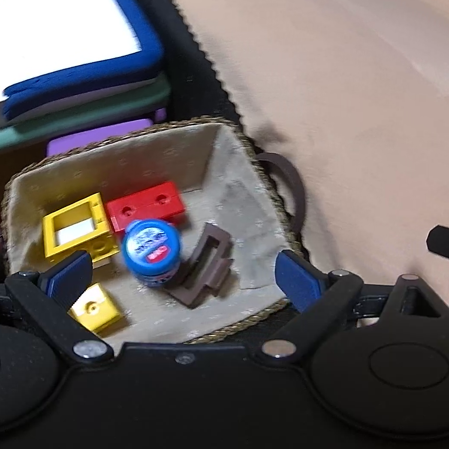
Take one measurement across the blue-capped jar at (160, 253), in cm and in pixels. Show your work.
Actual size ~ 4.8 cm
Opposite edges: (122, 253), (181, 253)
Size in the image = 181 - 122 = 59 px
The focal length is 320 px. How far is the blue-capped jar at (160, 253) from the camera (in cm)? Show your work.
Depth = focal length * actual size / size in the image = 320 * 4.8 / 59 = 26.0 cm
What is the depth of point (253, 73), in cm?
30.2
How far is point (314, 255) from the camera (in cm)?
25.3
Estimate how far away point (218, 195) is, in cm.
33.7
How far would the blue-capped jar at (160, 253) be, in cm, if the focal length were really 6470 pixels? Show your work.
Depth = focal length * actual size / size in the image = 6470 * 4.8 / 59 = 526.4 cm
